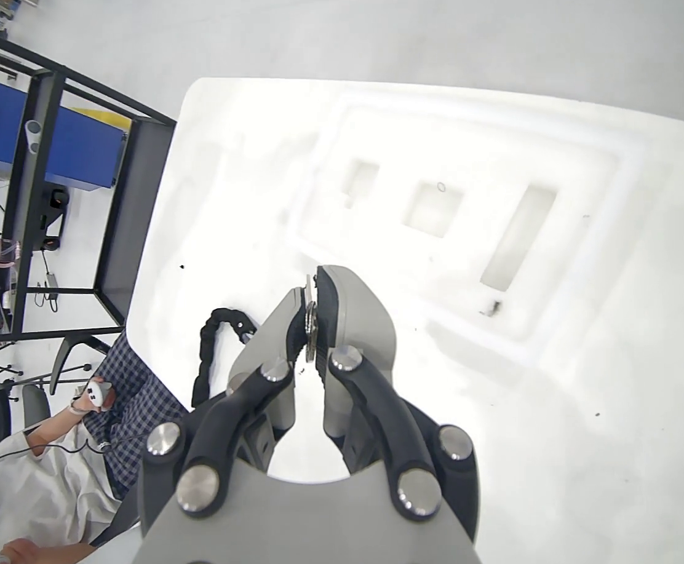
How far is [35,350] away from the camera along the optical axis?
2.761m

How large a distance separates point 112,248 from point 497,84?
151.3 cm

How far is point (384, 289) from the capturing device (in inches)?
12.88

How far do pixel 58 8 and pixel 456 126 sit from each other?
213.07 inches

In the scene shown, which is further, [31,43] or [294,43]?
[31,43]

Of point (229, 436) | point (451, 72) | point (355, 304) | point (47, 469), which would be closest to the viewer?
point (229, 436)

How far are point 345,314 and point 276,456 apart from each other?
0.422 m

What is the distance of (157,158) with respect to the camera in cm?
99.0

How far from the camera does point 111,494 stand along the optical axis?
65.3 cm

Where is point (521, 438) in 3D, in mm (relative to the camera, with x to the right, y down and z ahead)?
(176, 153, 285)

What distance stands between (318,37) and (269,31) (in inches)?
11.90

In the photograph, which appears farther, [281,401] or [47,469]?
[47,469]

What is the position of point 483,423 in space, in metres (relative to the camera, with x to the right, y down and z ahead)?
(0.145, 0.146, 0.303)

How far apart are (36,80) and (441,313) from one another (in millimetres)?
1347

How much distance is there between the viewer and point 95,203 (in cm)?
207.0

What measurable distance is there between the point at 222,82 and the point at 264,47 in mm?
1061

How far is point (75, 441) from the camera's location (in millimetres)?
691

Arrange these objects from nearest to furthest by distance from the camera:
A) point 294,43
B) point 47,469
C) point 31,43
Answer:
point 47,469 < point 294,43 < point 31,43

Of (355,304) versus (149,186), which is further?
(149,186)

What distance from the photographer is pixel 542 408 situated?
0.279 m

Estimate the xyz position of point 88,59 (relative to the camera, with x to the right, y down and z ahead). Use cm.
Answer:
(-228.3, -201.5, 232.7)

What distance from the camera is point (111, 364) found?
2.481ft

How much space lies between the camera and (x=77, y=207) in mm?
2251
